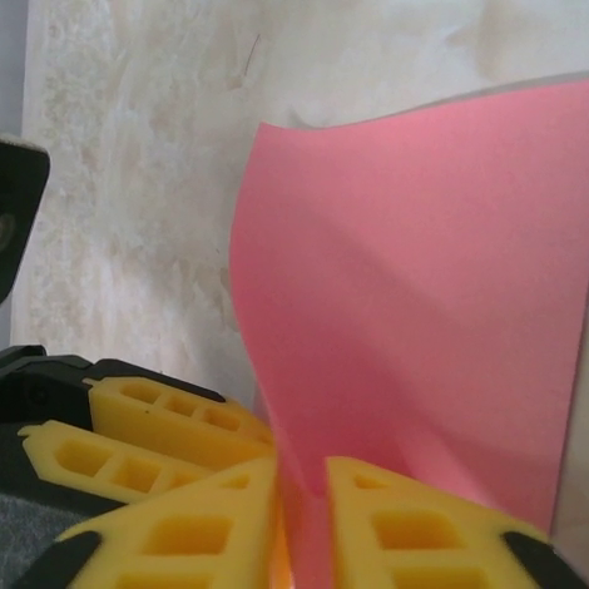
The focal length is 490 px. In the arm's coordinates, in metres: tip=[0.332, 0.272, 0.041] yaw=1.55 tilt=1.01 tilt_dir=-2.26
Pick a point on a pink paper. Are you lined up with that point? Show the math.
Pink paper: at (414, 247)
Going straight down, the gripper lands at: (407, 456)
Gap right in the image ≈ 0.005 m
Gap up in the image ≈ 0.047 m
Image right, in the arm's axes = (cos(yaw), sin(yaw)) = (cos(1.55), sin(1.55)) = (0.021, 1.000)
Image up, in the arm's axes = (-sin(yaw), cos(yaw)) = (-1.000, 0.021)
Move = gap right · image right + gap up · image up = 0.005 · (0.021, 1.000) + 0.047 · (-1.000, 0.021) = (-0.047, 0.006) m
Goal = tip + move = (0.332, 0.272) + (-0.047, 0.006) = (0.285, 0.278) m
Length of the move = √((-0.047)² + 0.006²) = 0.047 m
Lined up (within 0.02 m)? 0.047 ≥ 0.02, so no
